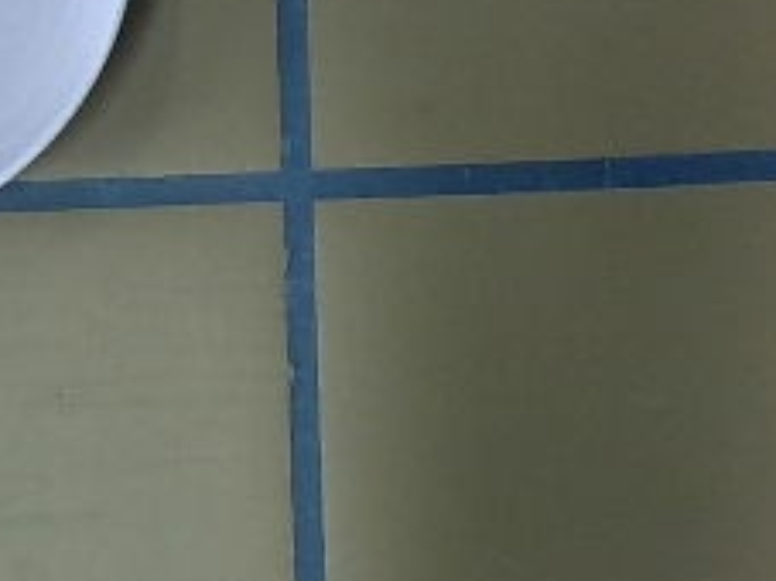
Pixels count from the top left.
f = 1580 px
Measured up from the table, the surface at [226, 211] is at 0.00 meters.
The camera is 0.51 meters above the table.
